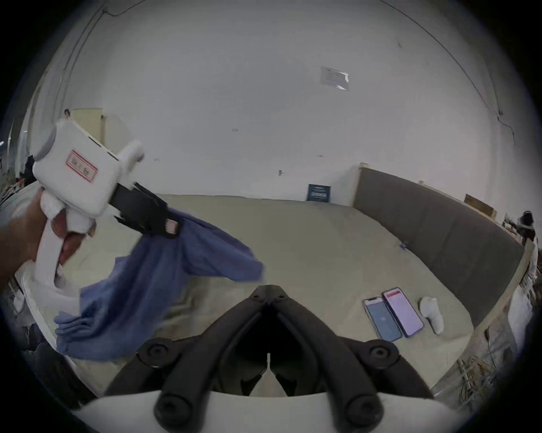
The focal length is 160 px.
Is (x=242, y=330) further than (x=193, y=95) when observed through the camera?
No

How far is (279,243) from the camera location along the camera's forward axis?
58.6 cm

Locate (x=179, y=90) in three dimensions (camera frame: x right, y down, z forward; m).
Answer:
(-0.669, -0.927, 0.800)

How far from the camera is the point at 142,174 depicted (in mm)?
1032

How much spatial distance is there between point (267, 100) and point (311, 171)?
1.954 feet

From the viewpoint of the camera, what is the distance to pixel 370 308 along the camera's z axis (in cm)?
31.9

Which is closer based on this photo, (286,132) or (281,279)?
(281,279)

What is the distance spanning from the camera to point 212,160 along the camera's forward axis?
40.91 inches

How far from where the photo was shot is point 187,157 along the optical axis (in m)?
1.016

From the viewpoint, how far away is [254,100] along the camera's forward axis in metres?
0.891

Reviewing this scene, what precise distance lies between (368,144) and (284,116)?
2.242 ft

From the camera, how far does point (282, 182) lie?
1.130 meters

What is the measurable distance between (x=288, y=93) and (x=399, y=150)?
3.439 ft

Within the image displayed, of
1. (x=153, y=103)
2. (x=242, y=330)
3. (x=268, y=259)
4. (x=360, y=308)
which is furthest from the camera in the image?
(x=153, y=103)

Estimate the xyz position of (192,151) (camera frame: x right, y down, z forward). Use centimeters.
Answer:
(-56.5, -47.0, 100.4)

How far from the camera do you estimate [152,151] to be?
0.969 meters

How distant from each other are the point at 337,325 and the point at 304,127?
110.7 centimetres

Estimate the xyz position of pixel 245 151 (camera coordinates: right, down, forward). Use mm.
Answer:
(-173, -445, 1032)

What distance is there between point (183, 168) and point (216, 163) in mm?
264

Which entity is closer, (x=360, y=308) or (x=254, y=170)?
(x=360, y=308)

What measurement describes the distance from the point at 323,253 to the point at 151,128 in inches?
56.34

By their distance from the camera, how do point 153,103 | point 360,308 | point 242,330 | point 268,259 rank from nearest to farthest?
point 242,330 → point 360,308 → point 268,259 → point 153,103

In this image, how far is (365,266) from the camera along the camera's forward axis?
0.465 metres
